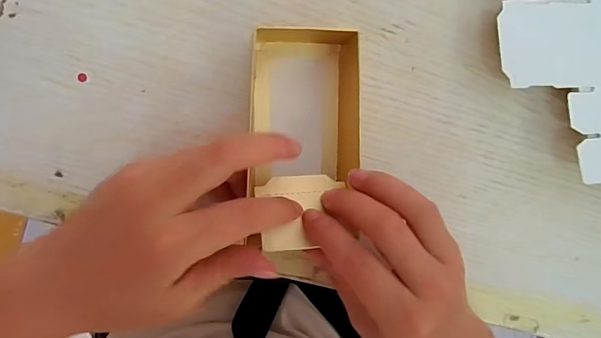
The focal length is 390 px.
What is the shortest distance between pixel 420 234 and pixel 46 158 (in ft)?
0.656

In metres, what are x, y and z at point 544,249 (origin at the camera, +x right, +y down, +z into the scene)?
(0.168, 0.055, 0.271)

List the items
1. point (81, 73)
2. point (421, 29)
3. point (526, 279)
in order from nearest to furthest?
point (81, 73), point (421, 29), point (526, 279)

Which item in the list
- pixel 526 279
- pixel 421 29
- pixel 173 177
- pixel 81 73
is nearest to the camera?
pixel 173 177

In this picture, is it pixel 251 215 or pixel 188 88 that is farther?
pixel 188 88

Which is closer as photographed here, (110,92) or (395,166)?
(110,92)

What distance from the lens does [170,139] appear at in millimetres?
220

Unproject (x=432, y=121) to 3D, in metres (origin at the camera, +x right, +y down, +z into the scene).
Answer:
(0.084, -0.031, 0.247)

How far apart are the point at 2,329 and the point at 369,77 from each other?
0.226m

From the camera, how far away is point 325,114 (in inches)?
9.19

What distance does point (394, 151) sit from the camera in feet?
0.805

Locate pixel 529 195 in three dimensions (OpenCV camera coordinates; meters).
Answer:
(0.155, 0.017, 0.264)

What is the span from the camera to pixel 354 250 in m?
0.184

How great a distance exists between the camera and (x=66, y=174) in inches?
8.37

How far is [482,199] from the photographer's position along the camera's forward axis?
0.260 m

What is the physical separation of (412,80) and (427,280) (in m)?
0.124

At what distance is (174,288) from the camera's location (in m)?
0.177

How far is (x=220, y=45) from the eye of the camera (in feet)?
0.726

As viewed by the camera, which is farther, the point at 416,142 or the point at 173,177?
the point at 416,142

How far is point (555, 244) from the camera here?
0.273 m

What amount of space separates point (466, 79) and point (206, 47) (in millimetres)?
164

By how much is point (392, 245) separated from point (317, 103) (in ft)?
0.318

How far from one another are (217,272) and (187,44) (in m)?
0.127
